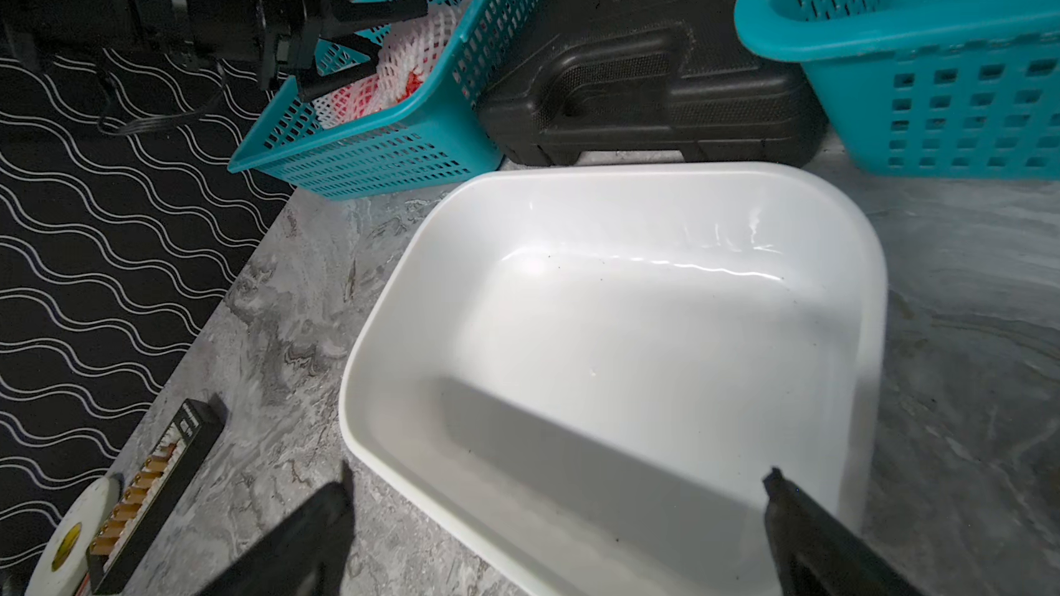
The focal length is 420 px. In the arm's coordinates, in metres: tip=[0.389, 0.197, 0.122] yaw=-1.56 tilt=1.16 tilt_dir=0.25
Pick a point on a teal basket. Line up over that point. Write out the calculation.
Teal basket: at (977, 29)
Where the gripper would land: (690, 552)
Error right in the image ~ 0.118 m
Error up in the image ~ 0.096 m
Image right, in the arm's axes = (cos(yaw), sin(yaw)) = (cos(-1.56), sin(-1.56)) = (0.011, -1.000)
Image up, in the arm's axes = (-sin(yaw), cos(yaw)) = (1.000, 0.011)
Move = error right * image right + error up * image up = 0.118 * (0.011, -1.000) + 0.096 * (1.000, 0.011) = (0.097, -0.117) m
Target = tip + move = (0.389, 0.197) + (0.097, -0.117) = (0.486, 0.080) m
Length of the move = sqrt(0.097**2 + (-0.117)**2) = 0.152 m
Already lined up (within 0.02 m)? 0.152 >= 0.02, so no
